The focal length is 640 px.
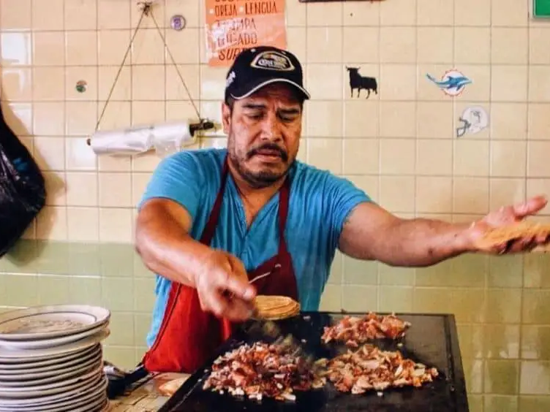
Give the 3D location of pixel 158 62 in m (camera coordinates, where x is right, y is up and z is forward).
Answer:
(-0.47, 0.58, 2.59)

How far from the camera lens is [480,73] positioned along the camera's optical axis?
95.9 inches

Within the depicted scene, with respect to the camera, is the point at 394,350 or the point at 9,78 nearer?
the point at 394,350

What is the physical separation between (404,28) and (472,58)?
0.29 m

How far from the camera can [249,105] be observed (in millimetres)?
1721

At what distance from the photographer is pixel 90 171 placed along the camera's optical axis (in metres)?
2.67

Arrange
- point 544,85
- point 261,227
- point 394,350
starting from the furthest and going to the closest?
point 544,85 > point 261,227 > point 394,350

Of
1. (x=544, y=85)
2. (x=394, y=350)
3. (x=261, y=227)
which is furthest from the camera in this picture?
(x=544, y=85)

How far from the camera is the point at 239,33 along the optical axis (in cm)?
253

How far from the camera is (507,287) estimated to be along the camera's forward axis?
2468mm

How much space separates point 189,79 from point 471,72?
1108mm

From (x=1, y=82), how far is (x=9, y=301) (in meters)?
0.93

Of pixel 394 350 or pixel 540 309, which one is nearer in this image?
pixel 394 350

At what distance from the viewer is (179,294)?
1.55 metres

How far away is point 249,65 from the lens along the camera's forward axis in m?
1.70

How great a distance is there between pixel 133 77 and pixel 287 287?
4.34 feet

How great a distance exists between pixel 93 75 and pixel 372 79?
1.14 meters

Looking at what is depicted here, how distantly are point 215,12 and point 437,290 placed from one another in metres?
1.41

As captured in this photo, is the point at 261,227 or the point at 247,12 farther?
the point at 247,12

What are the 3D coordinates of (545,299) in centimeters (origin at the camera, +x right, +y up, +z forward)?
(105, -37, 246)

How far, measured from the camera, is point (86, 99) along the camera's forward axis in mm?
2655

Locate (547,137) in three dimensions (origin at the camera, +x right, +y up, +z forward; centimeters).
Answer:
(105, 26, 243)

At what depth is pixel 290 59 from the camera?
1.75 m
